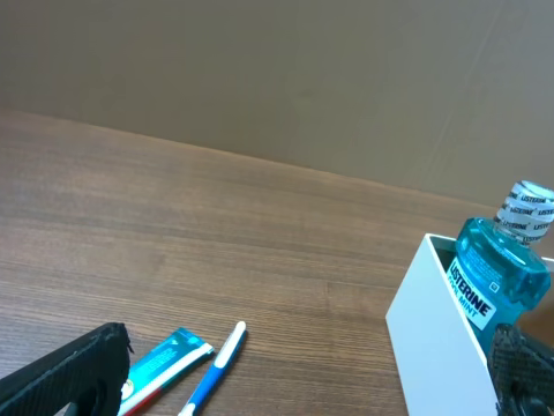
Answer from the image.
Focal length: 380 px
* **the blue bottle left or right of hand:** right
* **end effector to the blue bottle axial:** 0.137 m
